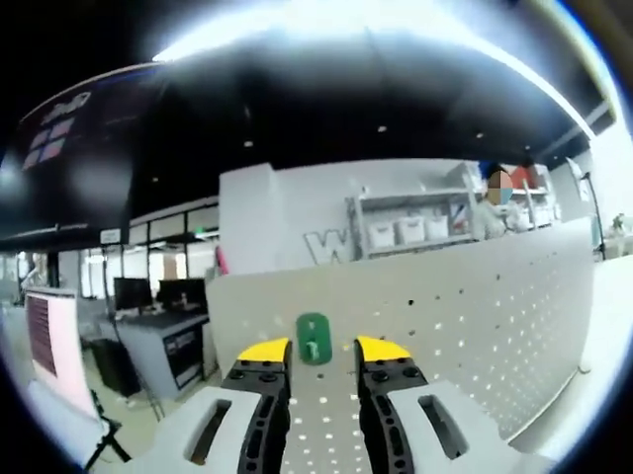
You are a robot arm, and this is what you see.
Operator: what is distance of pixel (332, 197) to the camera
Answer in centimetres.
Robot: 275.0 cm or so.
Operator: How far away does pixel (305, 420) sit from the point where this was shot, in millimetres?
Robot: Roughly 138 mm.
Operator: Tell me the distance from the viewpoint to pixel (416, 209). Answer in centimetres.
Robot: Its depth is about 265.8 cm.
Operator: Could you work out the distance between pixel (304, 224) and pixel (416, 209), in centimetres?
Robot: 155.3 cm
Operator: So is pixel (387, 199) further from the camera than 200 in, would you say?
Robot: No
